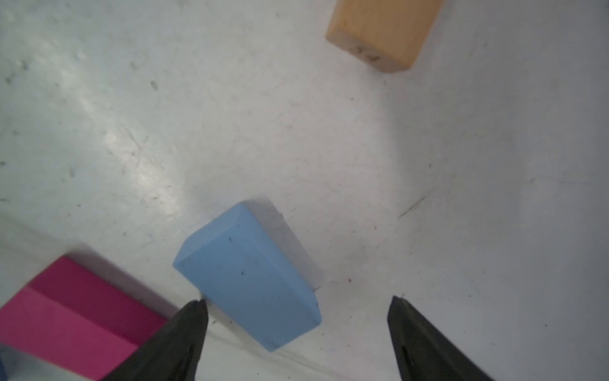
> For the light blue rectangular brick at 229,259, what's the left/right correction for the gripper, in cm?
left by 2.6
